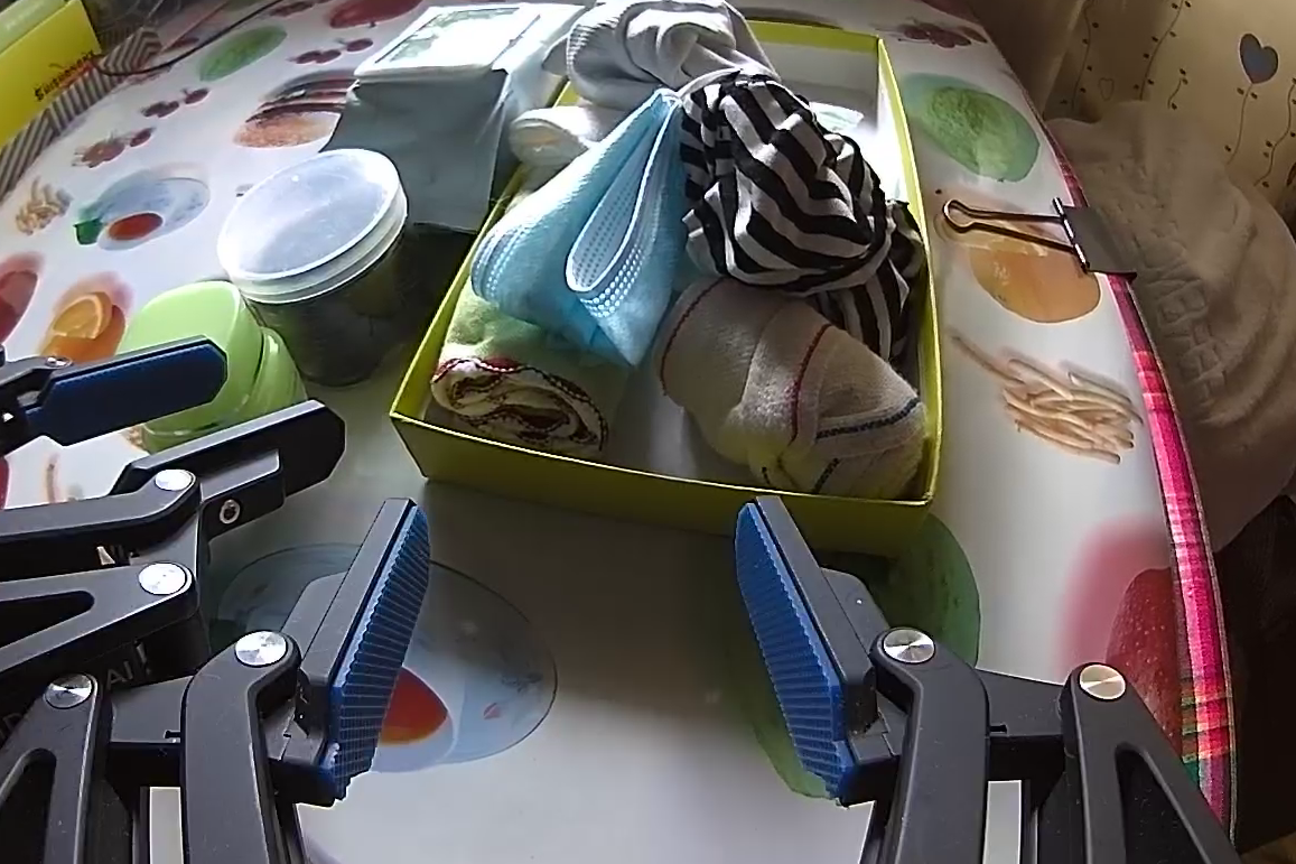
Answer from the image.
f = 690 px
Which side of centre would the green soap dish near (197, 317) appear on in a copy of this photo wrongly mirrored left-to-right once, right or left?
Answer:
right
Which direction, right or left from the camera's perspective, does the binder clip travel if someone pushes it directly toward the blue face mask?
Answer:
left
